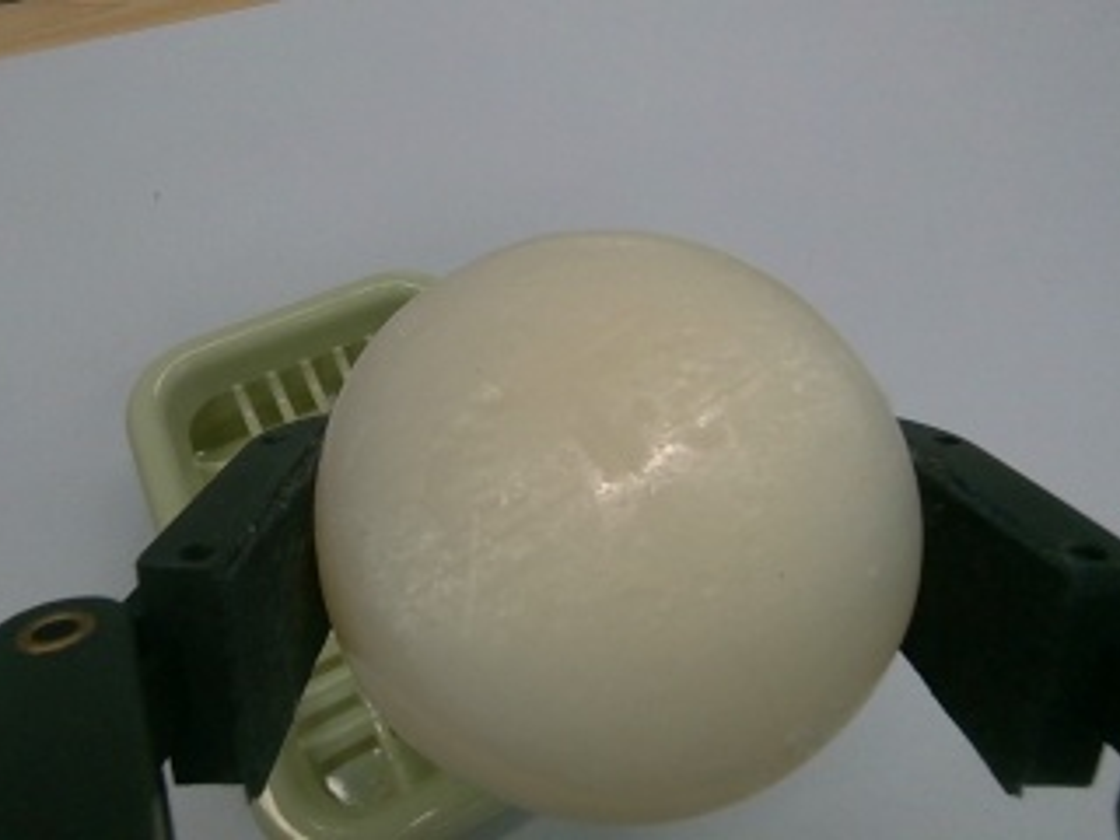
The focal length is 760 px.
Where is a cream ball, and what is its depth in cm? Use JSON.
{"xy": [617, 502], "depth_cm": 7.0}
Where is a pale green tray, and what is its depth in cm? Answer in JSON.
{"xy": [253, 376], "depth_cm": 18.8}
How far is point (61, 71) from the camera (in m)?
0.27
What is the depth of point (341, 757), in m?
0.15
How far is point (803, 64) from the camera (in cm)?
30.1
